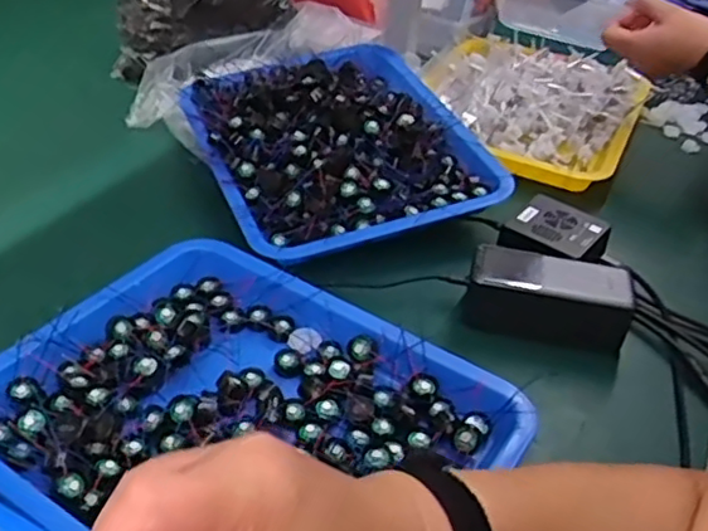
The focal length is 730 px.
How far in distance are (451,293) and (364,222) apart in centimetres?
11.0

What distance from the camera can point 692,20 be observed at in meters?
0.78

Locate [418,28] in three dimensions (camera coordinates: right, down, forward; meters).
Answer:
(0.093, -0.342, 1.051)

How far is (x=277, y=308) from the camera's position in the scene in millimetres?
588

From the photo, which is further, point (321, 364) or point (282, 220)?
point (282, 220)

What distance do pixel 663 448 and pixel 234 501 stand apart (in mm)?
383

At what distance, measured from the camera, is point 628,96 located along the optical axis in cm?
94.3

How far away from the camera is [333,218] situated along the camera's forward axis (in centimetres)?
67.2

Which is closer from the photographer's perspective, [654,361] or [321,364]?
[321,364]

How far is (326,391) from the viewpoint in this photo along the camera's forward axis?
519 millimetres

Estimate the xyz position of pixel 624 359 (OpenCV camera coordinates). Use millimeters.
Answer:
(223, 77, 602)

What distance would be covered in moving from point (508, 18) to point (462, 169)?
276 millimetres

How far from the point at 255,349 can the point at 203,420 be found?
0.09 m

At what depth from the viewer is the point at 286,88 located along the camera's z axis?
766 millimetres

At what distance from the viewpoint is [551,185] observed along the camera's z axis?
2.652 feet

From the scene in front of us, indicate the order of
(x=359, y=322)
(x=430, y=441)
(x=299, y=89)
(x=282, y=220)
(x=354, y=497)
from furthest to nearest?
(x=299, y=89)
(x=282, y=220)
(x=359, y=322)
(x=430, y=441)
(x=354, y=497)

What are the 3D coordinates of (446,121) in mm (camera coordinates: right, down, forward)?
(98, -153, 773)

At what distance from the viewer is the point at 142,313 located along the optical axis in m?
0.57

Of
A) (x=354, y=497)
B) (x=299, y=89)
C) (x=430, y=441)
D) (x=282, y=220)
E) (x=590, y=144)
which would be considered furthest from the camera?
(x=590, y=144)

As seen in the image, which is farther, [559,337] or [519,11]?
[519,11]

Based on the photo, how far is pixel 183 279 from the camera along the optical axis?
61.2 centimetres

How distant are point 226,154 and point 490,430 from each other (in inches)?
15.45

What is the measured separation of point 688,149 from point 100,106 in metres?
0.73
